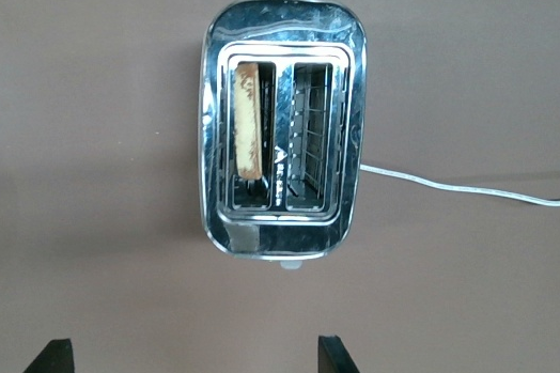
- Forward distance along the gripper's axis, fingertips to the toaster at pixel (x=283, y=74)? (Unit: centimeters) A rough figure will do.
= 23
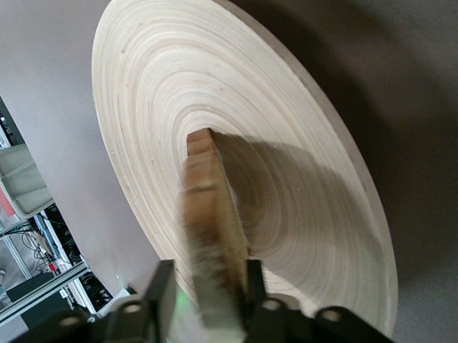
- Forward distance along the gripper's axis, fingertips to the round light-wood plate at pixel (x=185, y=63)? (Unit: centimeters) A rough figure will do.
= 8
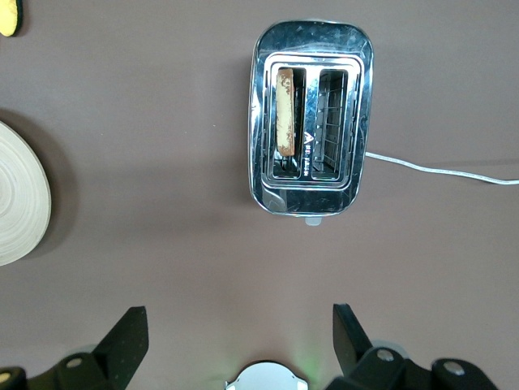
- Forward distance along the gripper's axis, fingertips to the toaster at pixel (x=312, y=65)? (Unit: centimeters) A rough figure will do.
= 24
